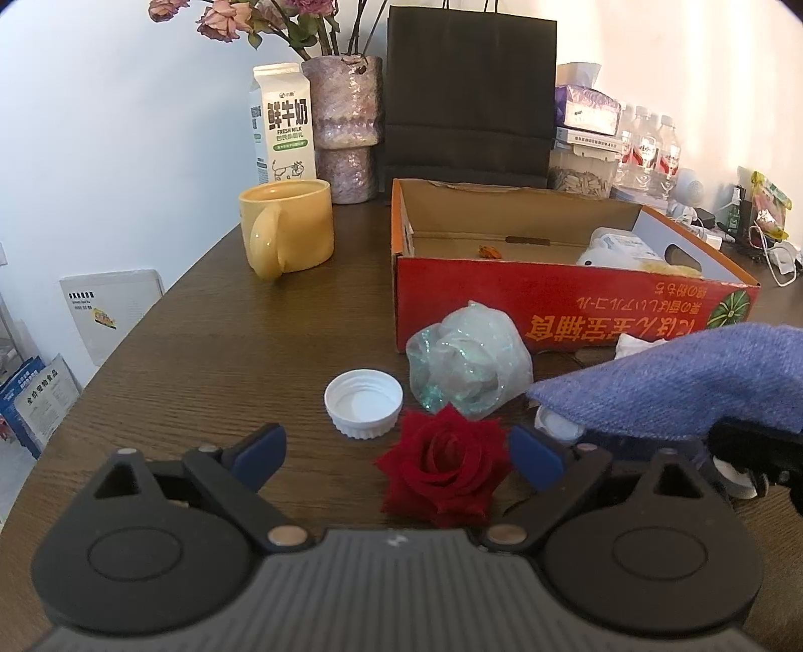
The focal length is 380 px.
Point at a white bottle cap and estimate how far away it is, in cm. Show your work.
Position in the image: (363, 401)
Opposite edges: (324, 404), (402, 404)
Size in pixels = 402 - 324 = 78 px
Real size ~ 4.2 cm
Depth = focal length * real size / size in pixels = 380 * 4.2 / 78 = 20.5 cm
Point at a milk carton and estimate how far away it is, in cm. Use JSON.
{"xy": [283, 125], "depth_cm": 44.3}
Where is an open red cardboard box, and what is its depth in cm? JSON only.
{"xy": [552, 306], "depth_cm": 22.5}
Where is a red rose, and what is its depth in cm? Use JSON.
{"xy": [444, 472], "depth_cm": 14.5}
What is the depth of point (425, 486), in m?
0.139
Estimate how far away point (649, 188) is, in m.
0.568
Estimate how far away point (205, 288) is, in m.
0.340
